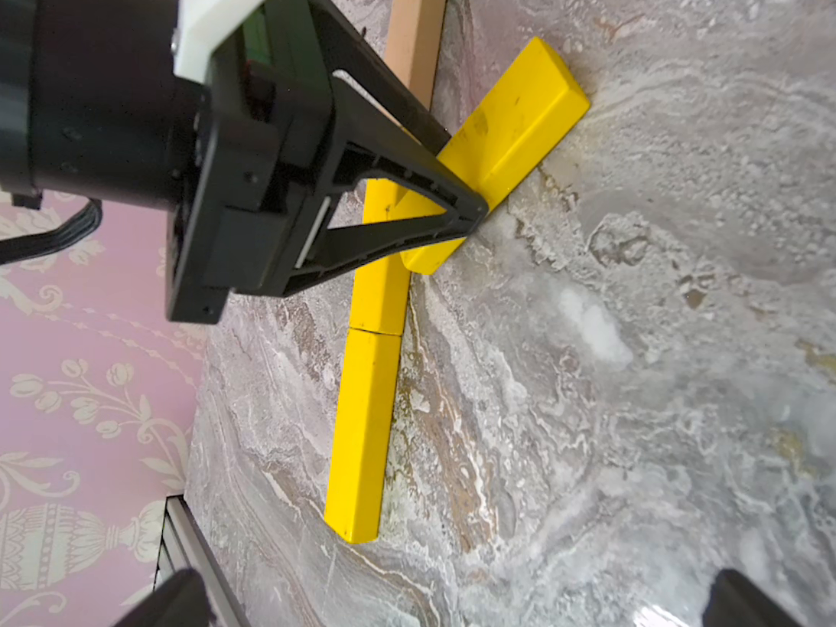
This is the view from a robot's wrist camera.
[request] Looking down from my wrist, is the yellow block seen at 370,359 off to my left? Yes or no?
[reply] yes
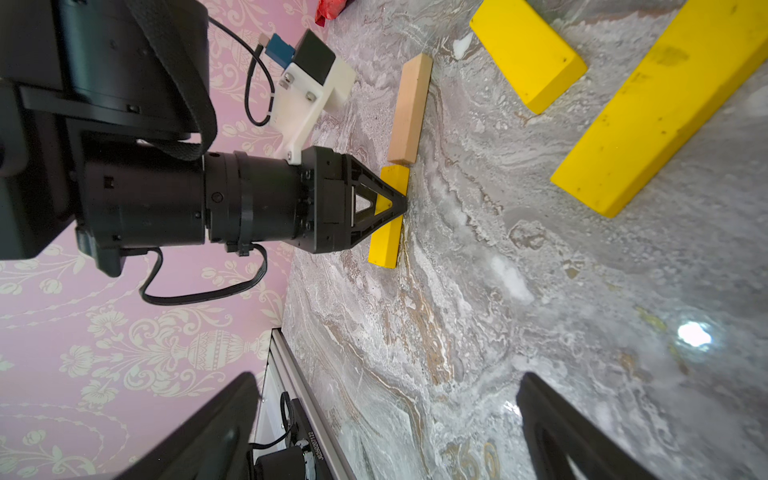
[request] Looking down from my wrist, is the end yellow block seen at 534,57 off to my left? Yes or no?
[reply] no
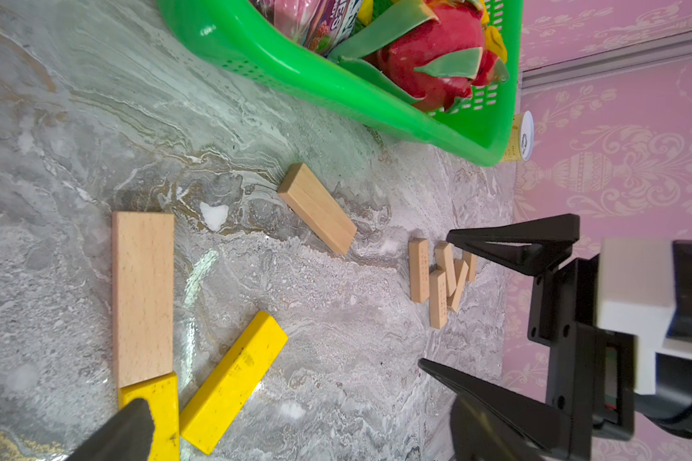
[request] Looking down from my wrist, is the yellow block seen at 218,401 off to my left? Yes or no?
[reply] yes
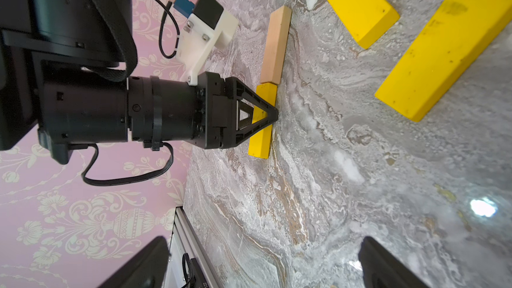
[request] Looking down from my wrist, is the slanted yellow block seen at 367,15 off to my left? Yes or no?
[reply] no
